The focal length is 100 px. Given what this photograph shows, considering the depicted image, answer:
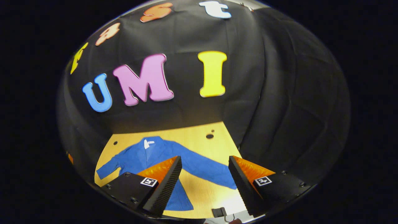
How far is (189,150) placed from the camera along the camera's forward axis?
1.819 ft

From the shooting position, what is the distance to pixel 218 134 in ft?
2.20

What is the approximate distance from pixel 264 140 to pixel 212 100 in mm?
609

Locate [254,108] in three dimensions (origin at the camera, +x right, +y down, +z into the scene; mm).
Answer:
(442, -58, 715)

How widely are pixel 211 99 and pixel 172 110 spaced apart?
26.7 cm

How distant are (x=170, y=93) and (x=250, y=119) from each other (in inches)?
27.47

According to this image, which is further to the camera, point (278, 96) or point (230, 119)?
point (230, 119)

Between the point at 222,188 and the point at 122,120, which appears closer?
the point at 222,188

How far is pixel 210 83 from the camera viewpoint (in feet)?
1.78

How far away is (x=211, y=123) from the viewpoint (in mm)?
769

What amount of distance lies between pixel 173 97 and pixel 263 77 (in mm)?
626

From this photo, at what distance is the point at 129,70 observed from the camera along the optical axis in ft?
1.33

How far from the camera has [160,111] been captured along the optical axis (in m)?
0.62

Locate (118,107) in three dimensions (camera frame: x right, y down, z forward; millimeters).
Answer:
(-576, -59, 535)

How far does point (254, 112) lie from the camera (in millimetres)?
739

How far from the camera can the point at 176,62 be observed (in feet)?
1.44
